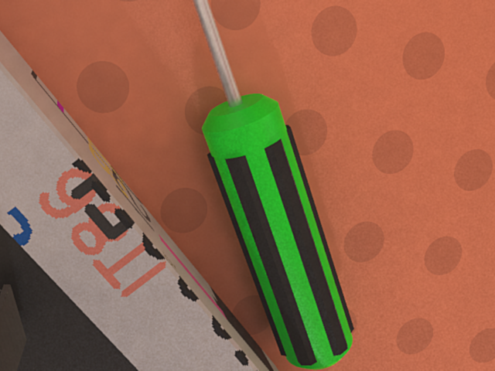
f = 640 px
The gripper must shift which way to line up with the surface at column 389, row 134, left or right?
right
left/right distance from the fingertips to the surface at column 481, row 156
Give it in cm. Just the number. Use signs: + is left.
-6.6
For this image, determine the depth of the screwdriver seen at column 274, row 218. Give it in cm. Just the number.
15.8
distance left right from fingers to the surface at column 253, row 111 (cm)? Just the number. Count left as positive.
0.4
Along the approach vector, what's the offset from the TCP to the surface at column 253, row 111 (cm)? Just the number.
4.7
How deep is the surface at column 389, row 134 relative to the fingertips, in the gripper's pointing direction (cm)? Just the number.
7.1
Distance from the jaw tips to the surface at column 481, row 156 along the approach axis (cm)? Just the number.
7.5
